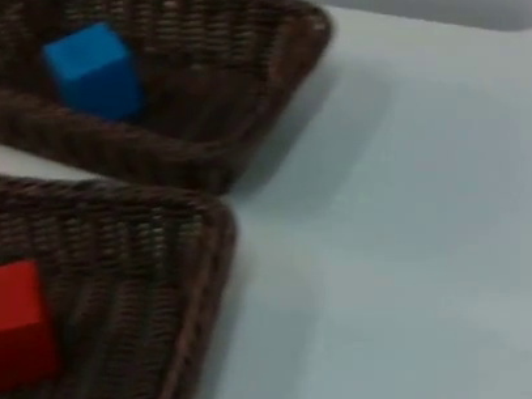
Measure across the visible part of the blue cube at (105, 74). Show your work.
Real span ~ 5.7 cm
Opposite edges: (60, 93), (132, 63)
Span in the image = sqrt((132 - 60)**2 + (93 - 63)**2) = 78 px
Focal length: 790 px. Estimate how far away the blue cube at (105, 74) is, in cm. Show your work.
Depth = focal length * real span / span in the image = 790 * 5.7 / 78 = 57.7 cm
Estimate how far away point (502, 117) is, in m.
0.620
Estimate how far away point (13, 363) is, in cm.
44.8
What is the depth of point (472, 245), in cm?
53.4
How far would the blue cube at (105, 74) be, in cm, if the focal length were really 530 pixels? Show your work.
Depth = focal length * real span / span in the image = 530 * 5.7 / 78 = 38.7 cm
